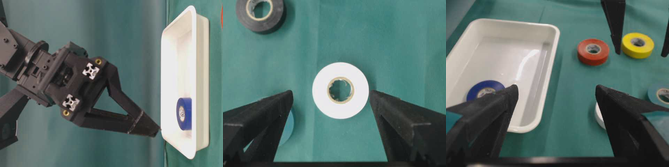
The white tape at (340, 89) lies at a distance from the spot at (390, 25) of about 113 mm.
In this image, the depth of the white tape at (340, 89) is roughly 318 mm.
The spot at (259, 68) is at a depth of 320 mm.
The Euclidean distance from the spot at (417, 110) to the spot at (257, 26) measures 258 mm.
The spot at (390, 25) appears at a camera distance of 313 mm.
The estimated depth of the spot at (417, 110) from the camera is 104 mm.
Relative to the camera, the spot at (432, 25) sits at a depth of 312 mm.
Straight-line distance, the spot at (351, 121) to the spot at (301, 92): 82 mm.
